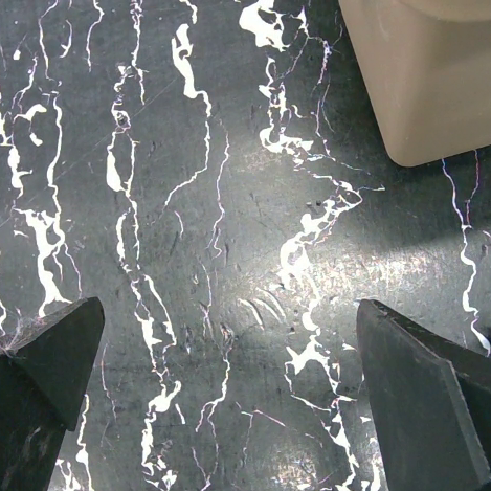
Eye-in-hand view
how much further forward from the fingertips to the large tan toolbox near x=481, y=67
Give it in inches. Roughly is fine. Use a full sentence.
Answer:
The approach-axis offset between the TCP and the large tan toolbox near x=481, y=67 is 2 in.
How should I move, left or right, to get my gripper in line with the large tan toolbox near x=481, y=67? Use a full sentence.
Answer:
In this image, the large tan toolbox near x=481, y=67 sits on the gripper's right.
